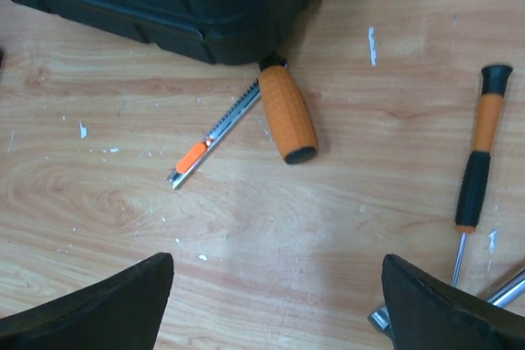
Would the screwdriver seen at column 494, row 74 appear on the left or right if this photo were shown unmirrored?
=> right
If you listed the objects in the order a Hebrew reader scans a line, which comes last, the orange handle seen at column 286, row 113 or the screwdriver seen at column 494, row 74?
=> the orange handle
